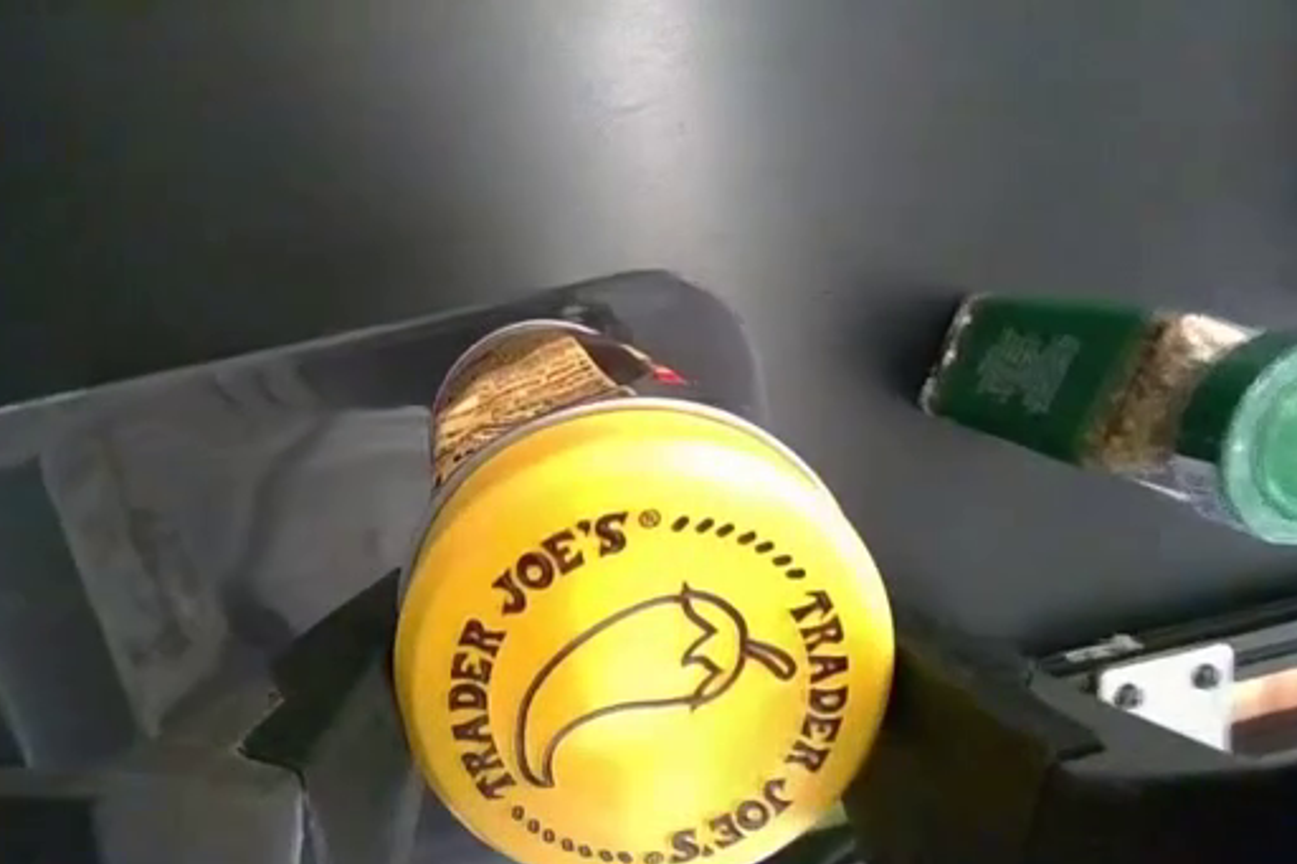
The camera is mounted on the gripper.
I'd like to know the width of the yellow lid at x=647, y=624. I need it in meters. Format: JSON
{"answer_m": 0.046}
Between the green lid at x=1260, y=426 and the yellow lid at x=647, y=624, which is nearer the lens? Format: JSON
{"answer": "yellow lid"}
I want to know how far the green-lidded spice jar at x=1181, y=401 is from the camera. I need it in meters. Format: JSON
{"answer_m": 0.180}
